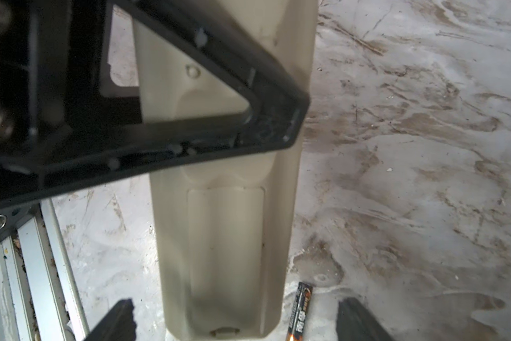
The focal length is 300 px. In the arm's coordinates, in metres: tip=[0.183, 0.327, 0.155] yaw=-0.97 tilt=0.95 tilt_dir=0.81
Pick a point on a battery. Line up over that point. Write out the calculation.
Battery: at (298, 318)
Spot straight below the gripper: (245, 312)
Gap right in the image ≈ 0.008 m
Gap up in the image ≈ -0.008 m
Image right, in the arm's axes = (cos(yaw), sin(yaw)) = (cos(-0.97), sin(-0.97)) = (0.565, -0.825)
Image up, in the arm's axes = (-sin(yaw), cos(yaw)) = (0.825, 0.565)
Move = gap right · image right + gap up · image up = 0.008 · (0.565, -0.825) + (-0.008) · (0.825, 0.565) = (-0.002, -0.011) m
Target = tip + move = (0.183, 0.327) + (-0.002, -0.011) = (0.181, 0.316) m
Distance to move = √((-0.002)² + (-0.011)²) = 0.011 m
Already lined up (within 0.02 m)? 0.011 < 0.02, so yes
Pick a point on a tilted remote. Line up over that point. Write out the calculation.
Tilted remote: at (222, 249)
Spot straight below the gripper: (245, 312)
Gap right in the image ≈ -0.003 m
Gap up in the image ≈ 0.018 m
Image right, in the arm's axes = (cos(yaw), sin(yaw)) = (cos(-0.97), sin(-0.97)) = (0.565, -0.825)
Image up, in the arm's axes = (-sin(yaw), cos(yaw)) = (0.825, 0.565)
Move = gap right · image right + gap up · image up = -0.003 · (0.565, -0.825) + 0.018 · (0.825, 0.565) = (0.013, 0.013) m
Target = tip + move = (0.183, 0.327) + (0.013, 0.013) = (0.196, 0.340) m
Distance to move = √(0.013² + 0.013²) = 0.018 m
Already lined up (within 0.02 m)? 0.018 < 0.02, so yes
